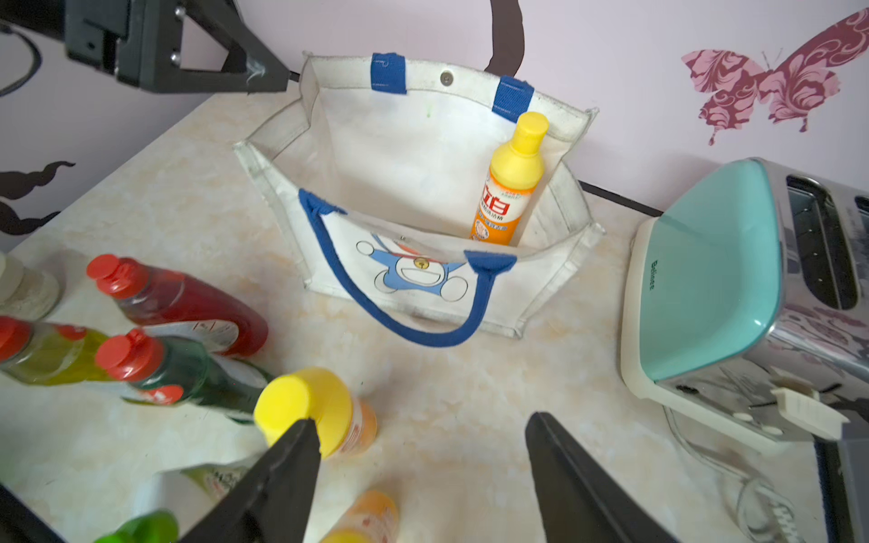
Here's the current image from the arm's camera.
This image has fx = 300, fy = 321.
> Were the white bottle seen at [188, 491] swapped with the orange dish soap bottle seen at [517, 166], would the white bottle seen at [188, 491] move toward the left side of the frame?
no
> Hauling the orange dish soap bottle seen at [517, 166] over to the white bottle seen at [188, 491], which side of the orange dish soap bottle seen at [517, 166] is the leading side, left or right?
left
